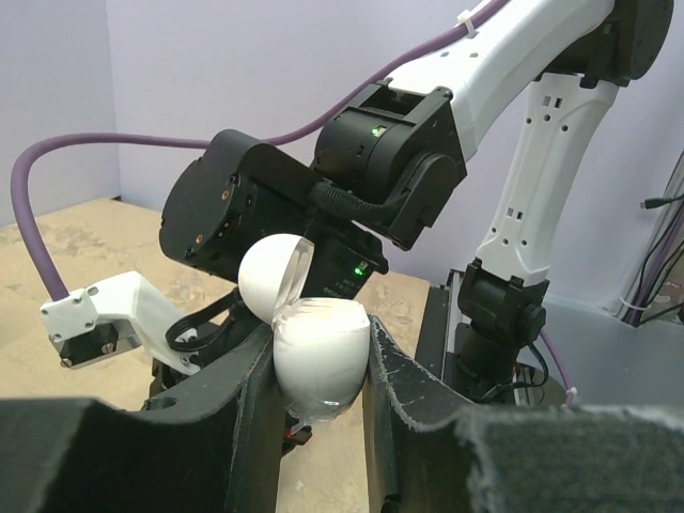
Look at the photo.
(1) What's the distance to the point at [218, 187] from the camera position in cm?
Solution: About 18.1 centimetres.
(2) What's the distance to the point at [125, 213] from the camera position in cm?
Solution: About 81.5 centimetres.
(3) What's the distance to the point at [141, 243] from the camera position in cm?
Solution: About 70.8 centimetres.
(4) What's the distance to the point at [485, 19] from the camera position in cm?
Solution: About 26.4 centimetres.
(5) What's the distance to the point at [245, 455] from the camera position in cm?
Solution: About 7.5 centimetres.
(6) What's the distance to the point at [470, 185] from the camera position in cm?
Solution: About 71.5 centimetres.
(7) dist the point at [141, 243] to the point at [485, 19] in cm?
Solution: They're about 63.9 centimetres apart.
